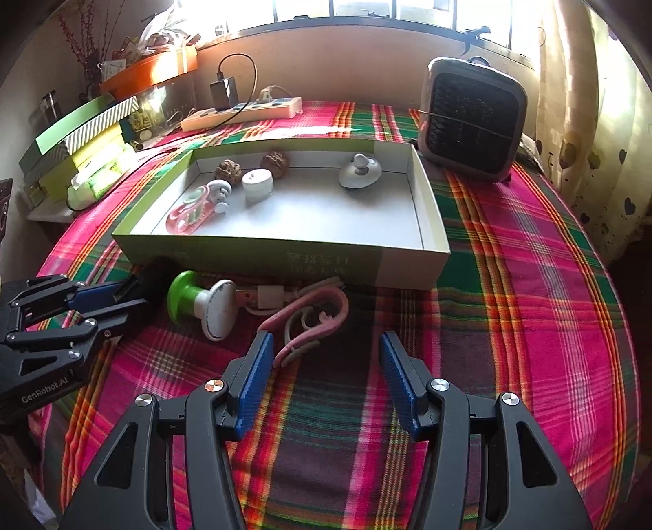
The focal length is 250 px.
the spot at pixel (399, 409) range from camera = 8 cm
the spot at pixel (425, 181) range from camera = 17 cm
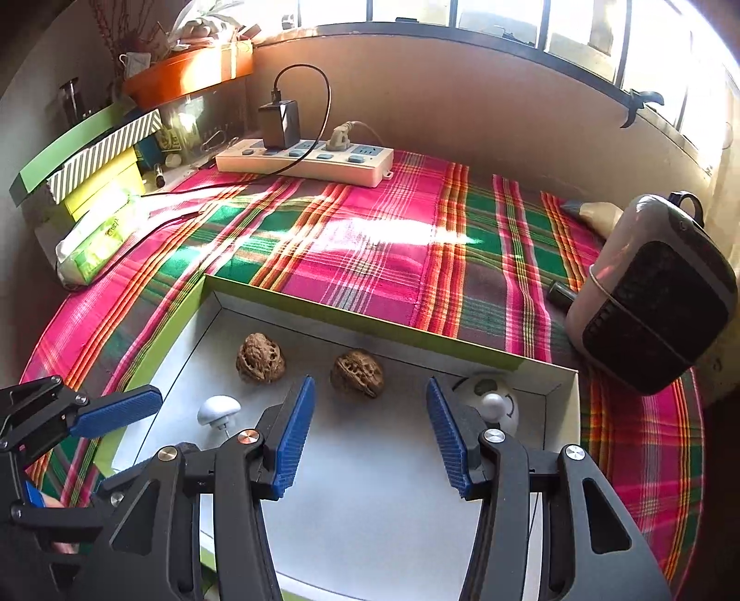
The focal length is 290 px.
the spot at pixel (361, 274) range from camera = 22 cm
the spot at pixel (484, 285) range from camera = 21 cm
